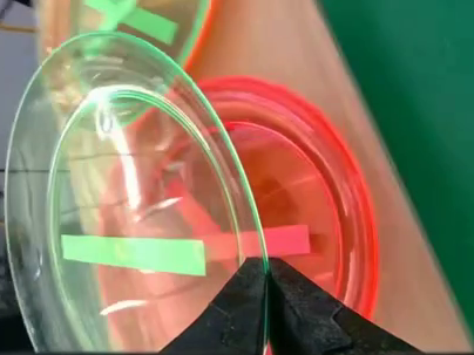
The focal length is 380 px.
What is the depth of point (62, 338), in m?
0.18
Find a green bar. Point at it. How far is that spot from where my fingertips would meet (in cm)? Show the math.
Where the fingertips would meet: at (268, 280), depth ≈ 11.0 cm
Green bar: at (161, 255), depth ≈ 15.9 cm
Ahead = object depth - fingertip depth = 15.9 - 11.0 = 4.9 cm
Right of the fingertips ≈ -4.0 cm
Down from the fingertips ≈ -0.2 cm
Straight-line distance = √(ahead² + right² + down²) = √(4.9² + (-4.0)² + (-0.2)²) = 6.3 cm
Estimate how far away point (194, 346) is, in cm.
6.0
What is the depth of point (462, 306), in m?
0.25
